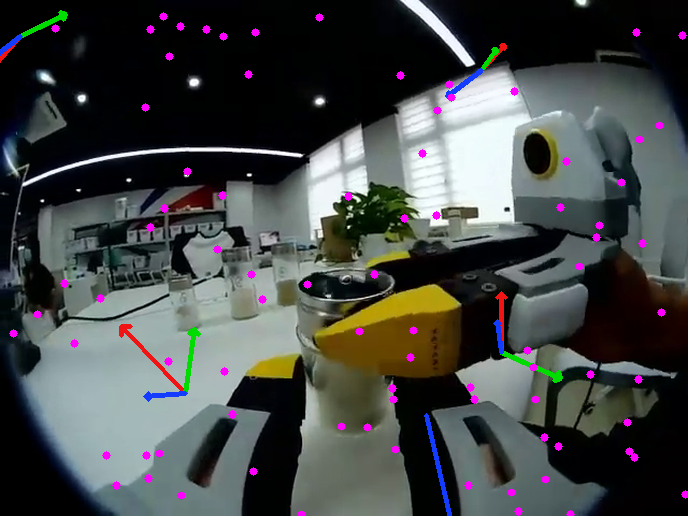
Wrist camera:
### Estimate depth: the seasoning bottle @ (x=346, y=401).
I'd say 8.8 cm.

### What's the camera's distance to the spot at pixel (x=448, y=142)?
Looks like 214.9 cm.

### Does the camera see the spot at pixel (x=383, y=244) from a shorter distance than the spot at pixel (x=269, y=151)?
Yes.

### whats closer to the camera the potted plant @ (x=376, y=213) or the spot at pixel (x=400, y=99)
That would be the potted plant @ (x=376, y=213).

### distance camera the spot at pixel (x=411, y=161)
Approximately 256.9 cm.

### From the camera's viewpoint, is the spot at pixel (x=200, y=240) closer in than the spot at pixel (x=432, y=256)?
No.

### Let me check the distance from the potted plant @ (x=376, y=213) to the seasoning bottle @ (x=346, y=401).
Close to 89.9 cm.

